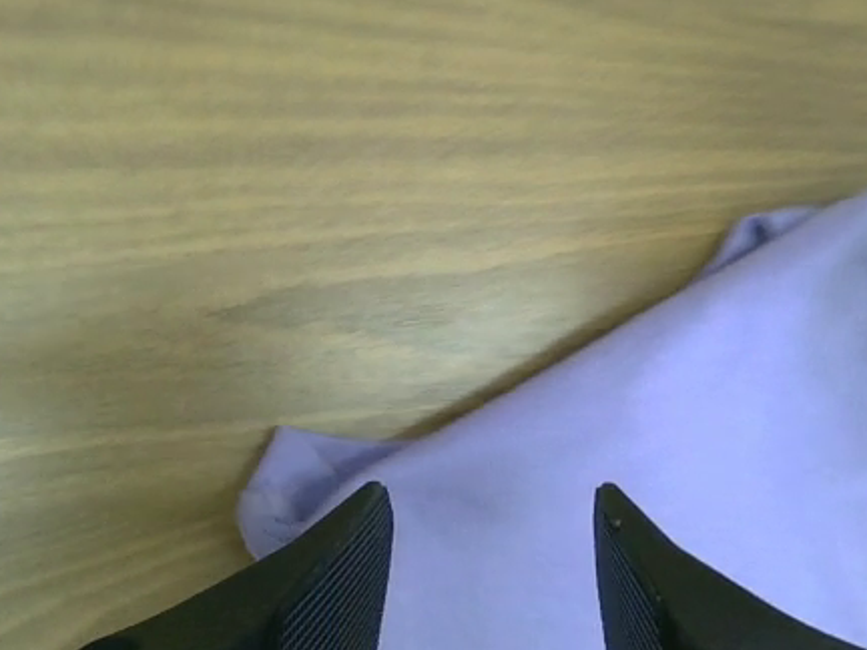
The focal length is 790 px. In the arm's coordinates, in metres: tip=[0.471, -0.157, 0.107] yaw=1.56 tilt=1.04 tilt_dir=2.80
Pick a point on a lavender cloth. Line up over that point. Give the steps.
Lavender cloth: pixel (763, 412)
Where the gripper would land: (371, 480)
Offset right in the image ≈ 0.131 m
Offset up in the image ≈ 0.020 m
Image right, in the arm's axes = (cos(yaw), sin(yaw)) = (cos(1.56), sin(1.56)) = (0.011, 1.000)
Image up, in the arm's axes = (-sin(yaw), cos(yaw)) = (-1.000, 0.011)
Move = offset right * image right + offset up * image up = 0.131 * (0.011, 1.000) + 0.020 * (-1.000, 0.011) = (-0.019, 0.131) m
Target = tip + move = (0.471, -0.157) + (-0.019, 0.131) = (0.452, -0.026) m
Distance to move = sqrt((-0.019)^2 + 0.131^2) = 0.132 m
Lined up before the move (within 0.02 m)? 0.132 >= 0.02, so no
